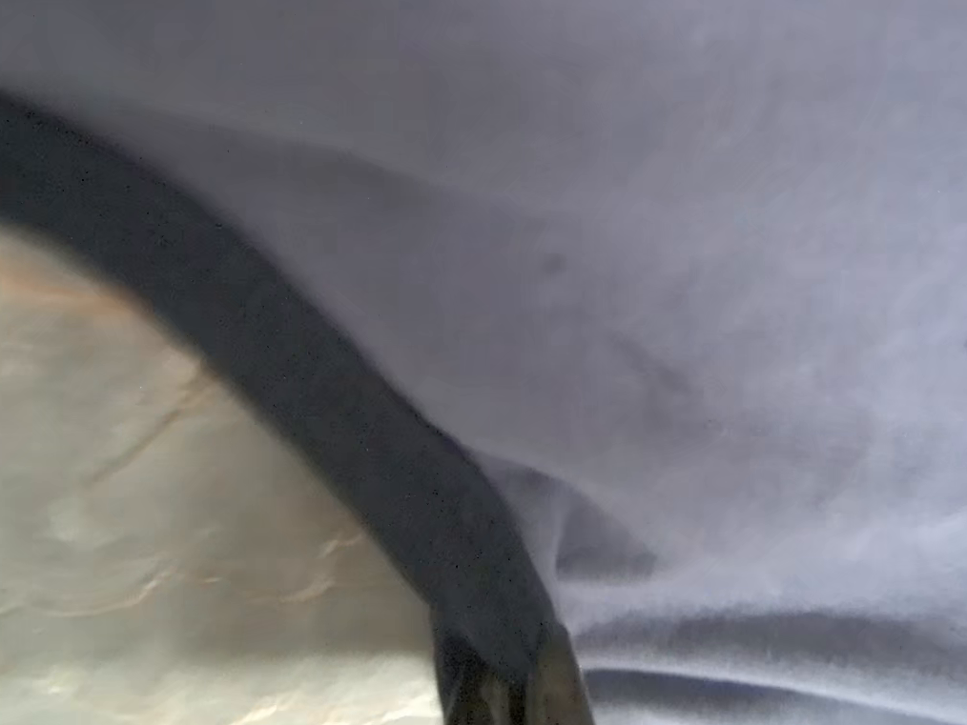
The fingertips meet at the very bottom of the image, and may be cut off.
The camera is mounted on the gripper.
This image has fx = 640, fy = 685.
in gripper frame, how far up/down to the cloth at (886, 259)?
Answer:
Up: 5.6 centimetres.
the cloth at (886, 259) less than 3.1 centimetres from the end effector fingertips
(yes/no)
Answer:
No.
